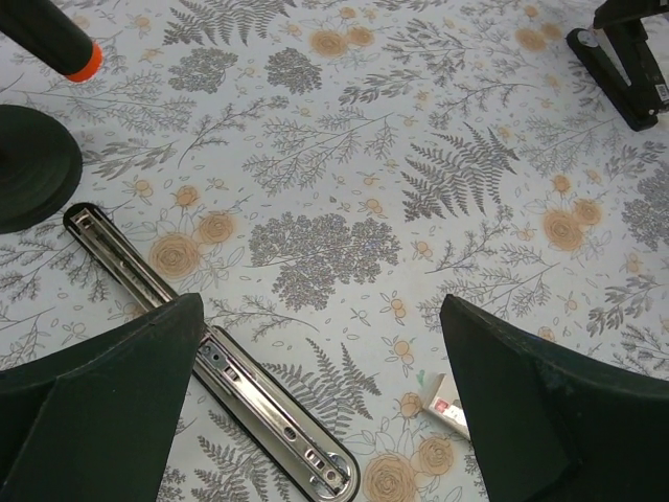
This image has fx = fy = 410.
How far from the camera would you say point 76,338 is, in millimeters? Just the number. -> 295
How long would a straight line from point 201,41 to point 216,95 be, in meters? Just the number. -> 0.072
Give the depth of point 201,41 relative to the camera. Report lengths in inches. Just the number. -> 16.4
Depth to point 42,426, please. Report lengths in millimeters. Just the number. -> 65
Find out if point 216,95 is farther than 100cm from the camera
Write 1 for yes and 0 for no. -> 0
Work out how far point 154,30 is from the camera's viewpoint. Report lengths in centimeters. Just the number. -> 41.3
